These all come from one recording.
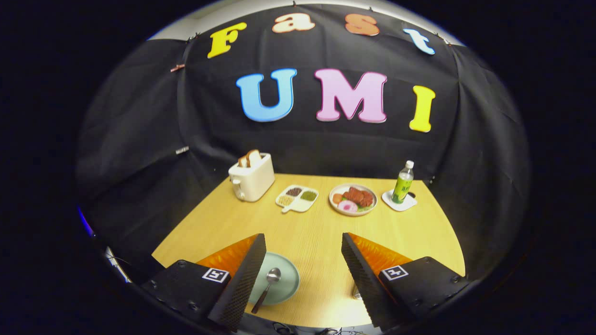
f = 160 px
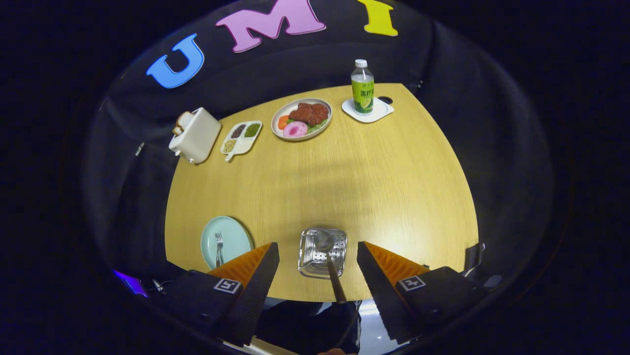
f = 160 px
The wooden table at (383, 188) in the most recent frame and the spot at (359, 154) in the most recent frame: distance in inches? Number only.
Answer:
4.9
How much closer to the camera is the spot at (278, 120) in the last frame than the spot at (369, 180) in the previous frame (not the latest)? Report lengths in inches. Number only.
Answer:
11.4
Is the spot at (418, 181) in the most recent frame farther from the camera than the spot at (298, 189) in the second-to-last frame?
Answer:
No
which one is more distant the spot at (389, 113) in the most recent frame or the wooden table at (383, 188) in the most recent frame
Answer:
spot at (389, 113) in the most recent frame
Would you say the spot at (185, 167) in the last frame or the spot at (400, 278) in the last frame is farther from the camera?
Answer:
spot at (185, 167) in the last frame
